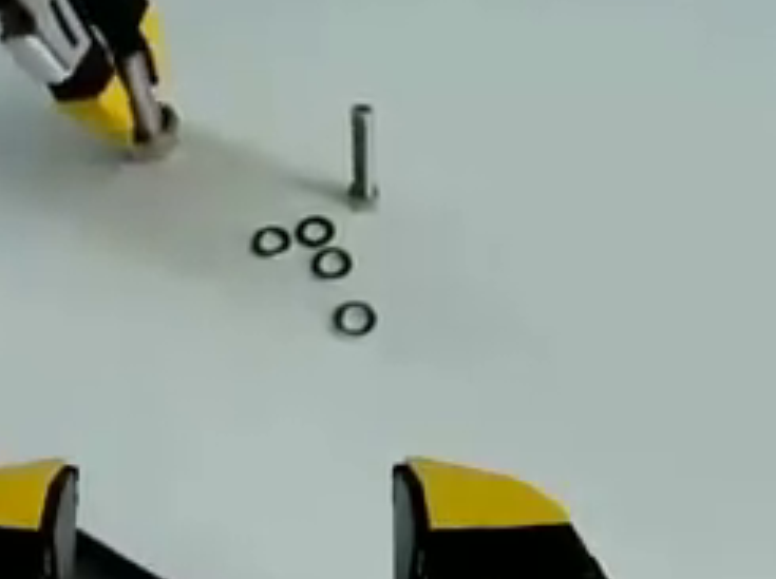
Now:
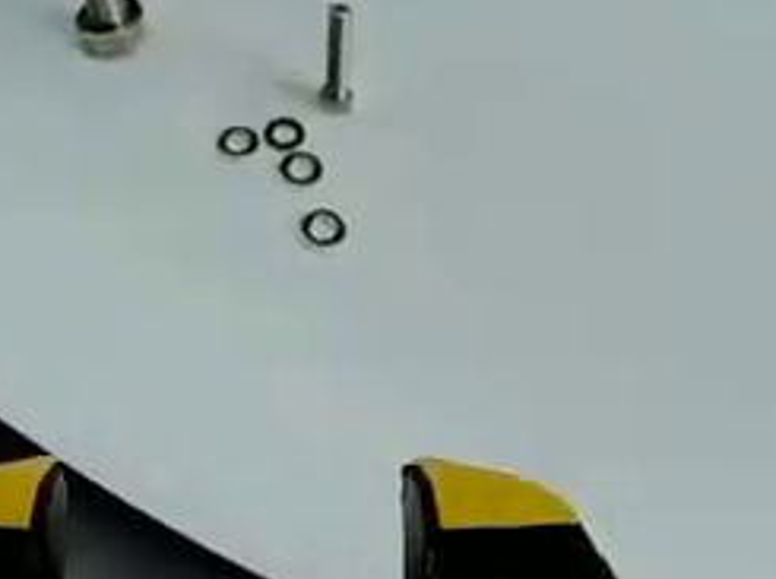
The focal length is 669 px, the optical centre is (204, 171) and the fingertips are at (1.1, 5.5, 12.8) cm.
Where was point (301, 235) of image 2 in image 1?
[333, 326]
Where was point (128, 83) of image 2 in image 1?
[164, 190]
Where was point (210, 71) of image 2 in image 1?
[242, 174]
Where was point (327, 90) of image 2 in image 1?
[355, 188]
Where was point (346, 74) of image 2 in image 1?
[372, 172]
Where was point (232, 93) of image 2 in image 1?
[264, 195]
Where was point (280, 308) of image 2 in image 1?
[314, 396]
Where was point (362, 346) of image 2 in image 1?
[393, 428]
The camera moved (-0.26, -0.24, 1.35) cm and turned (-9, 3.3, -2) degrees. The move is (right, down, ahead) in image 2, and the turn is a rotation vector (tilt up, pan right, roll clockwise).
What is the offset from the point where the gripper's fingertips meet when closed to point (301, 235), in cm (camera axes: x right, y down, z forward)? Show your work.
Match in image 1: (333, 326)
Lens distortion: too large to triangulate
Depth ≈ 28.0 cm
Right of the camera = (x - centre x) × depth / focal length = (301 - 204) × 28.0 / 669 = 4.1 cm
Down from the camera = (y - centre y) × depth / focal length = (235 - 171) × 28.0 / 669 = 2.7 cm
From the fingertips = (right, down, depth) - fingertips = (4.1, 2.7, 28.0) - (1.1, 5.5, 12.8) = (3.0, -2.8, 15.2) cm
Between the fingers? no
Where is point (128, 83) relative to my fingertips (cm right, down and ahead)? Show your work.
Match in image 1: (164, 190)
Lens distortion: small
With the camera's turn undone = (164, 190) rotated by (9, -3.3, 2) degrees = (126, 82)
Disparity in x = 126 - 128 = -2 px, too small to triangulate
Depth ≈ 34.4 cm
Right of the camera = (x - centre x) × depth / focal length = (128 - 204) × 34.4 / 669 = -3.9 cm
Down from the camera = (y - centre y) × depth / focal length = (83 - 171) × 34.4 / 669 = -4.5 cm
From the fingertips = (right, down, depth) - fingertips = (-3.9, -4.5, 34.4) - (1.1, 5.5, 12.8) = (-5.0, -10.0, 21.6) cm
Between the fingers? no
